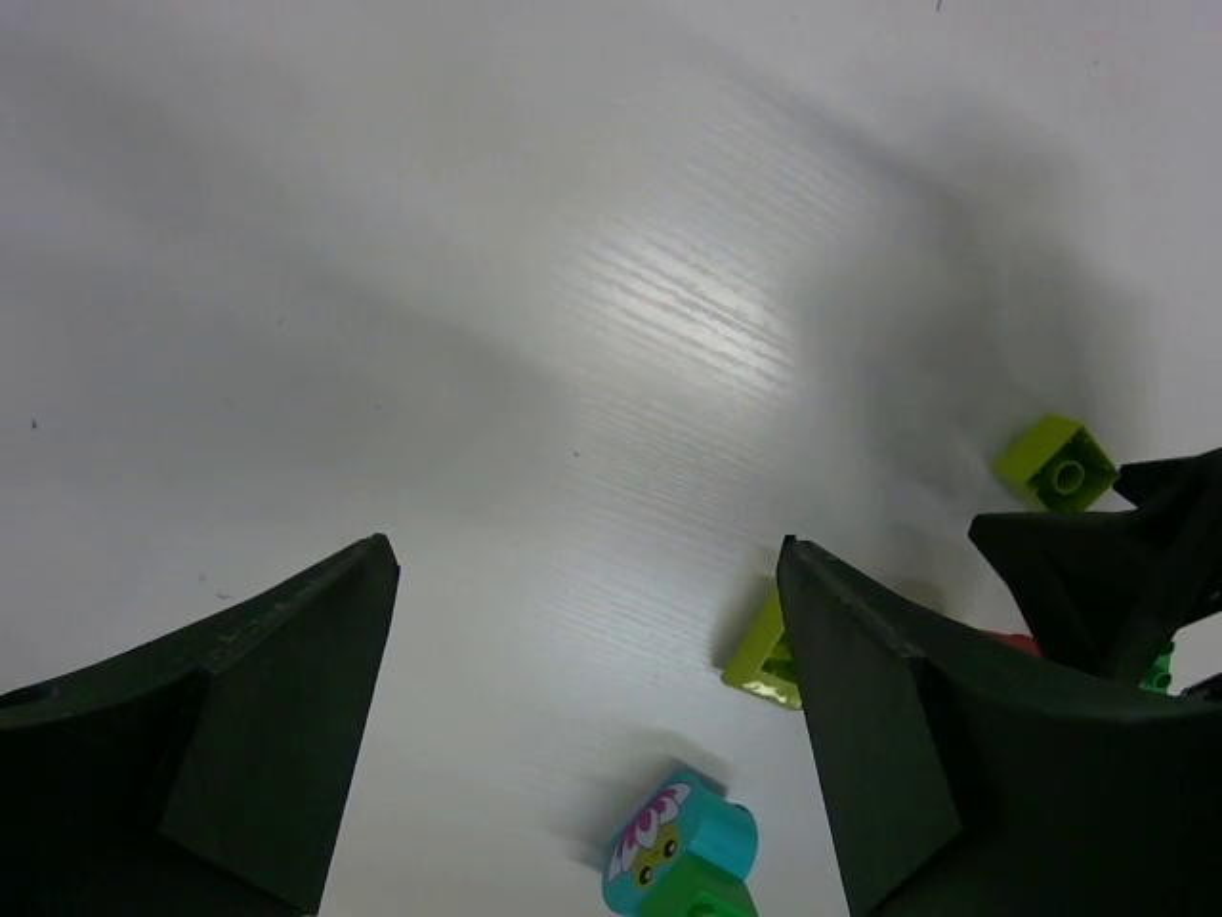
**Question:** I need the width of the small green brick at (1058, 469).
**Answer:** 38 millimeters

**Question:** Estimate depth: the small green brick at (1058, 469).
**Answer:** 284 millimeters

